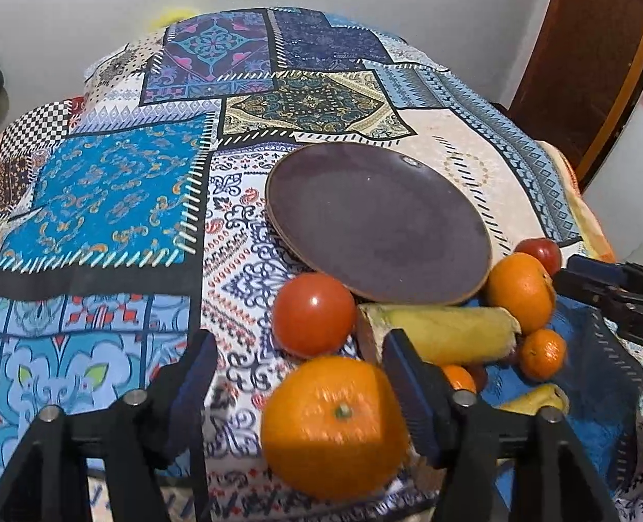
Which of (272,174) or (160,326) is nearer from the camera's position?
(160,326)

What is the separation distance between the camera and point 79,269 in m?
0.183

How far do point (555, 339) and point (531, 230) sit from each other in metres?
0.145

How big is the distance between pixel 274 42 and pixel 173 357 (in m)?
0.504

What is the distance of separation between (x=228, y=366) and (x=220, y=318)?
0.107 ft

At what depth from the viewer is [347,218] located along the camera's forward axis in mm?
251

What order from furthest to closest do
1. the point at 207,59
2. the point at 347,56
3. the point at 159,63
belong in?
the point at 347,56 > the point at 207,59 > the point at 159,63

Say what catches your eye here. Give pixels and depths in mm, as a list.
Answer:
- red tomato [314, 315]: 155 mm
- empty dark purple round plate [377, 218]: 259 mm
- pale yellow peeled banana [450, 336]: 166 mm
- patchwork-printed bedspread [103, 189]: 240 mm
- big round orange [333, 423]: 112 mm

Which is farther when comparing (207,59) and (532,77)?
(532,77)

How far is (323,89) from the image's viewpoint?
0.411 m

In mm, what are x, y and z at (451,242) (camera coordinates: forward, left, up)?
(255, -112, 16)

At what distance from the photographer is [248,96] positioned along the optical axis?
39.4 centimetres

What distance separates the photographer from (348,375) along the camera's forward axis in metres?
0.127

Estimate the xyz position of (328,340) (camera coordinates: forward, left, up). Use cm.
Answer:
(15.7, -0.4, -4.0)

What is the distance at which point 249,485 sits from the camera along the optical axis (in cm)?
12.1

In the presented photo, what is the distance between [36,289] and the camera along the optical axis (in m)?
0.166

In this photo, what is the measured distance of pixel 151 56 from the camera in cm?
37.0

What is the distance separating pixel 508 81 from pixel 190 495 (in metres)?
2.579
